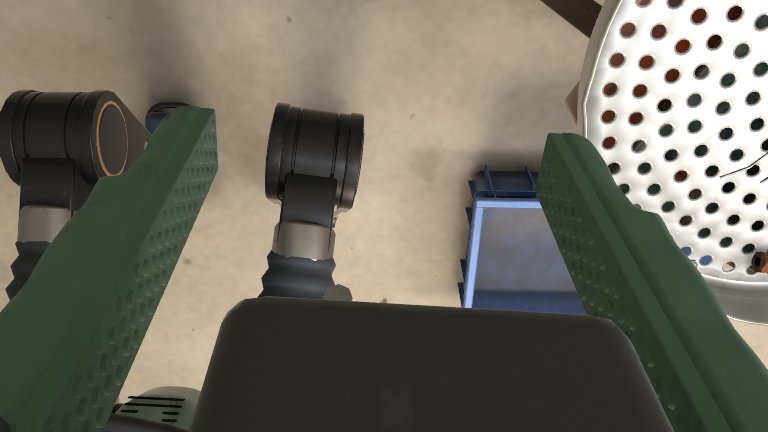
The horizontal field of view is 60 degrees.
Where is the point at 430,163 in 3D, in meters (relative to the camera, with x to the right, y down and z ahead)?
(0.085, -0.096, 1.225)

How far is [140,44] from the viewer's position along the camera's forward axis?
110.6cm

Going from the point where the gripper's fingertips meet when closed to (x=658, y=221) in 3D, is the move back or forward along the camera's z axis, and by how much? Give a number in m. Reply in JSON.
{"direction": "back", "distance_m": 0.038}

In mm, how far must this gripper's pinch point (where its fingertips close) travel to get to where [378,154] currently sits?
1051

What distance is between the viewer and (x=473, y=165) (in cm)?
122.8

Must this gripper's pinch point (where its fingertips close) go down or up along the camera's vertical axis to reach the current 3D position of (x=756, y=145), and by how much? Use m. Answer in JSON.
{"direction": "up", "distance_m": 0.044}

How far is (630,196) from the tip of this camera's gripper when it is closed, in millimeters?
480

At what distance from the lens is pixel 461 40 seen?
1107 mm

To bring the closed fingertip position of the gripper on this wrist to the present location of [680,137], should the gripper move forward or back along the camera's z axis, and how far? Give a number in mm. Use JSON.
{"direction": "forward", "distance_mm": 397}

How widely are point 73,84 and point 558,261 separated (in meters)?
0.954

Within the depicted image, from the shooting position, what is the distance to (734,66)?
1.750ft

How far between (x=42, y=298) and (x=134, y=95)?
1.144 metres

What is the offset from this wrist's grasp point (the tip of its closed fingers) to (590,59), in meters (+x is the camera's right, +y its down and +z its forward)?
(0.156, -0.102, 0.336)

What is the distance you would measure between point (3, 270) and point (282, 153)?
910 mm

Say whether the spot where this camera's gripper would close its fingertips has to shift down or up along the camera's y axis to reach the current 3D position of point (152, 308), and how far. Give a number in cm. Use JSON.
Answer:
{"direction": "down", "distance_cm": 3.3}

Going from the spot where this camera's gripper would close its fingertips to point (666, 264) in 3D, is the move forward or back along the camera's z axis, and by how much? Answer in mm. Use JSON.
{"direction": "back", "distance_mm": 51}

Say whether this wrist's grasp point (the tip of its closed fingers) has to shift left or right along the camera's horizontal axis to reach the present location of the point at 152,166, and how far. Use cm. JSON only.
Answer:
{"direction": "left", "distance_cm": 4.5}

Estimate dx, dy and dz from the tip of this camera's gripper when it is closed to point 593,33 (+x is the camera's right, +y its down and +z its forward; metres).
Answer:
(0.160, -0.123, 0.342)

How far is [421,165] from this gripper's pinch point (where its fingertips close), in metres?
1.064

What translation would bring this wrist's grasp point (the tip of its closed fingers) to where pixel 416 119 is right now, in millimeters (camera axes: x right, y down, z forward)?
(58, -154, 1012)
